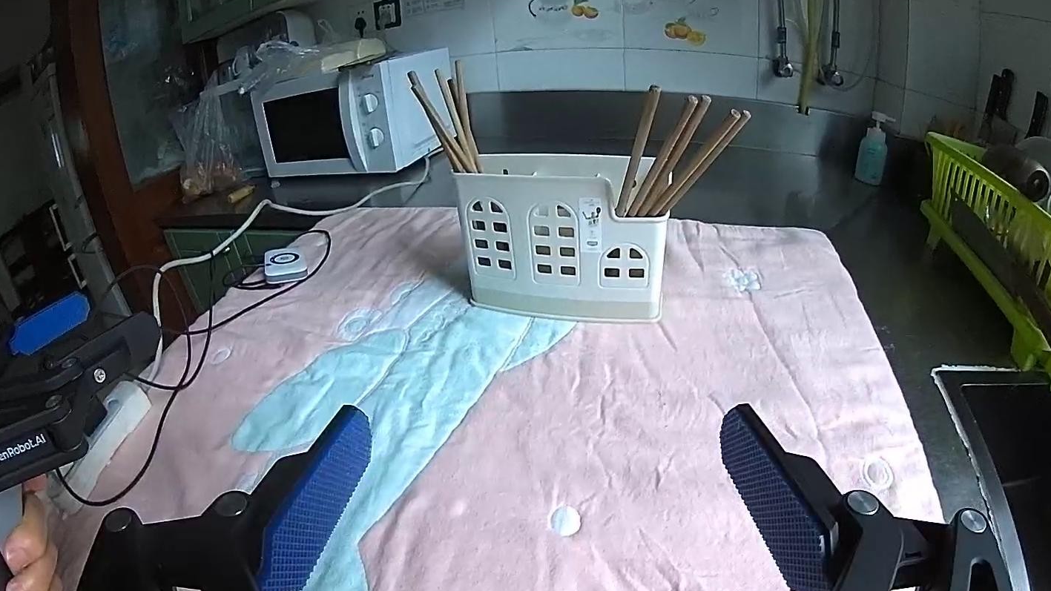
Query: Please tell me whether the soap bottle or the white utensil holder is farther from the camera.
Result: soap bottle
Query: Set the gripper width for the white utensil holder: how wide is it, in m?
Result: 0.187
